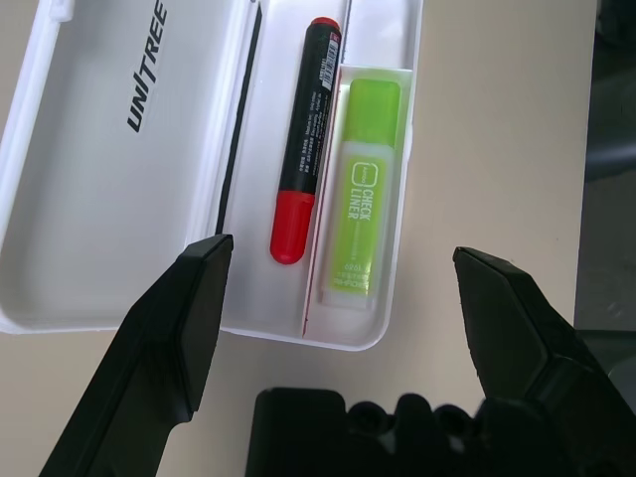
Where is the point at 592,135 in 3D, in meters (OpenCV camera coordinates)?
(0.249, -0.095, 0.352)

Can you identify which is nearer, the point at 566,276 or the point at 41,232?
the point at 41,232

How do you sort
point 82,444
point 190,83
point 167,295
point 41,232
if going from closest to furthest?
point 82,444
point 167,295
point 41,232
point 190,83

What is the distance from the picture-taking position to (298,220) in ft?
0.59

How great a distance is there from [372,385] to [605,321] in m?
0.95

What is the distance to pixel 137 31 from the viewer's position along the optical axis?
14.3 cm

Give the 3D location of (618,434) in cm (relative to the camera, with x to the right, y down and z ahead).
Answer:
(4.9, 3.2, 6.3)

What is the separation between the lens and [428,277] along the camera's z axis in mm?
185

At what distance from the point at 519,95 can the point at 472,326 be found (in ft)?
0.48

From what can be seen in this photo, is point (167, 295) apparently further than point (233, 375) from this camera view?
No

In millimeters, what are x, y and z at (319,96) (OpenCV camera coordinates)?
(1, -69, 188)

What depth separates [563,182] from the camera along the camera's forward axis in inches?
7.40

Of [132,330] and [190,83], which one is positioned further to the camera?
[190,83]

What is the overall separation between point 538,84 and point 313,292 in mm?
154

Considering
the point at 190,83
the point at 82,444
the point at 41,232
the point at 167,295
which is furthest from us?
the point at 190,83

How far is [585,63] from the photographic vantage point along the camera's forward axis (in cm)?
19.7

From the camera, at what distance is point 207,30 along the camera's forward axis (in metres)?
0.18

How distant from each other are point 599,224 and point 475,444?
1.09 m

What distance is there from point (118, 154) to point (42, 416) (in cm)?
13.8

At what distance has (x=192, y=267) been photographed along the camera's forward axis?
0.10 m

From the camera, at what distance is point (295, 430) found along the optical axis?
0.06m

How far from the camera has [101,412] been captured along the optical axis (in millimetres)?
65

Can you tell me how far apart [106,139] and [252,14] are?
0.12 meters
